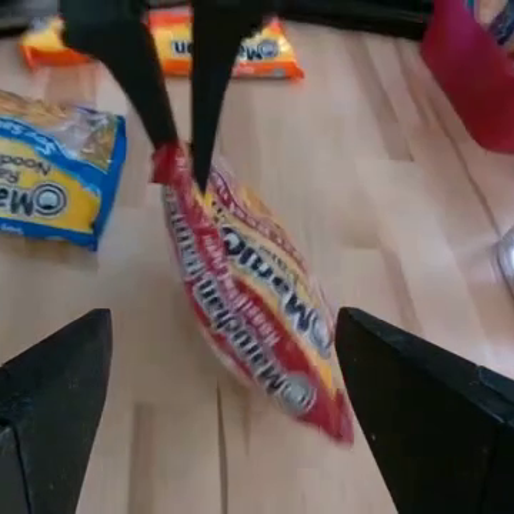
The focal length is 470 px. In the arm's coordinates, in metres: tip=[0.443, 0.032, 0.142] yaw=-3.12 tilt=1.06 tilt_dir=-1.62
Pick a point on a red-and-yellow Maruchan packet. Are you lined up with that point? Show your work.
Red-and-yellow Maruchan packet: at (266, 319)
Where the gripper would land if lowered straight down: (176, 485)
Gap right in the picture ≈ 0.026 m
Gap up in the picture ≈ 0.041 m
Picture right, in the arm's axes = (cos(yaw), sin(yaw)) = (cos(-3.12), sin(-3.12)) = (-1.000, -0.022)
Picture up, in the arm's axes = (-sin(yaw), cos(yaw)) = (0.022, -1.000)
Move = gap right * picture right + gap up * picture up = 0.026 * (-1.000, -0.022) + 0.041 * (0.022, -1.000) = (-0.025, -0.042) m
New position = tip + move = (0.443, 0.032) + (-0.025, -0.042) = (0.418, -0.010) m
Distance to move = sqrt((-0.025)^2 + (-0.042)^2) = 0.049 m
Lined up (within 0.02 m)? 0.049 >= 0.02, so no
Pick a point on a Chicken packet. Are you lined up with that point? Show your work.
Chicken packet: at (9, 159)
Where the gripper would land if lowered straight down: (176, 485)
Gap right in the picture ≈ -0.106 m
Gap up in the picture ≈ 0.163 m
Picture right, in the arm's axes = (cos(yaw), sin(yaw)) = (cos(-3.12), sin(-3.12)) = (-1.000, -0.022)
Picture up, in the arm's axes = (-sin(yaw), cos(yaw)) = (0.022, -1.000)
Move = gap right * picture right + gap up * picture up = -0.106 * (-1.000, -0.022) + 0.163 * (0.022, -1.000) = (0.110, -0.161) m
New position = tip + move = (0.443, 0.032) + (0.110, -0.161) = (0.553, -0.129) m
Distance to move = sqrt(0.110^2 + (-0.161)^2) = 0.195 m
Lined up (within 0.02 m)? 0.195 >= 0.02, so no
